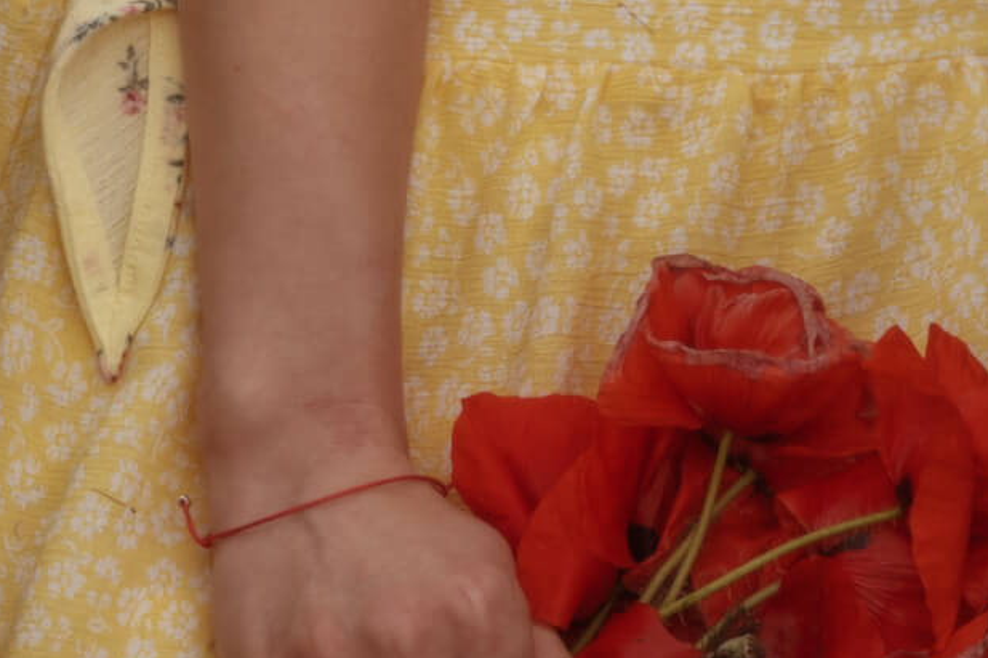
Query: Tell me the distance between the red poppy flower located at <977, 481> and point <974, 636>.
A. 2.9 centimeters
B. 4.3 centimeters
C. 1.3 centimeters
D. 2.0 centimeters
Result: B
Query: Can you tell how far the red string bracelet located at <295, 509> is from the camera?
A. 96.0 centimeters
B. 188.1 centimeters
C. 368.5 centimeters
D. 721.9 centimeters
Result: A
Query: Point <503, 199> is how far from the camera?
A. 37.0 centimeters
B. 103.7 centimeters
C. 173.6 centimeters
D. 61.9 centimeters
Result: B
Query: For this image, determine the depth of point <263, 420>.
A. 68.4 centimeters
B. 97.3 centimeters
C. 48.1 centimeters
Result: B
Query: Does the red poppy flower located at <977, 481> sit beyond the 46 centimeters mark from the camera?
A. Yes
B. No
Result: A
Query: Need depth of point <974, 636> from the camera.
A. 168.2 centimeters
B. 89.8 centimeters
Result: B
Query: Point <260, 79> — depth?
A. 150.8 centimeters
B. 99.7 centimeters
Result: B
